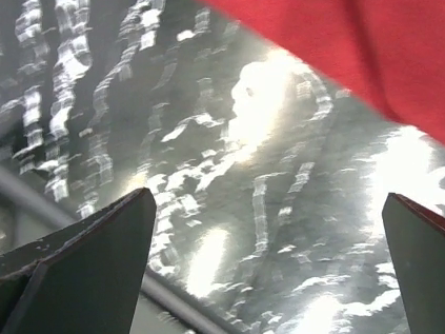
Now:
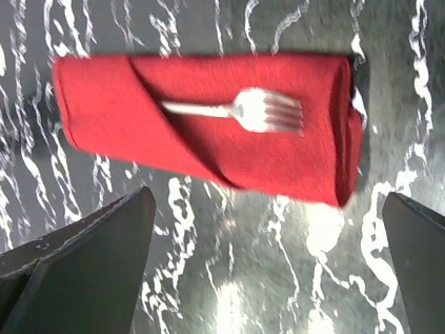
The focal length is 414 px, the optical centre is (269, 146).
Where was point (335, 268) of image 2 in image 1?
out of view
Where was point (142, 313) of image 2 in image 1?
hidden
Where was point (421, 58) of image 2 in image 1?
out of view
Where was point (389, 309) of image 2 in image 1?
out of view
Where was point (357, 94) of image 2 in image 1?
out of view
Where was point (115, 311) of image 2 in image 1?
on the gripper
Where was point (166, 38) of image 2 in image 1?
out of view
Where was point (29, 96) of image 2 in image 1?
out of view
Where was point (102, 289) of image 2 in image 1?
on the gripper
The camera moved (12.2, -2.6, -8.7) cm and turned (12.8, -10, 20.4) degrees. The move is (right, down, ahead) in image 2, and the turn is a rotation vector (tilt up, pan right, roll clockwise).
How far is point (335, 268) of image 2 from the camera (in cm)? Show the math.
Same point in image 1: out of view, so can't triangulate
Estimated depth ≈ 28.9 cm
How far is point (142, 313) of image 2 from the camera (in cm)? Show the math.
Same point in image 1: hidden, so can't triangulate
Estimated depth ≈ 41.7 cm
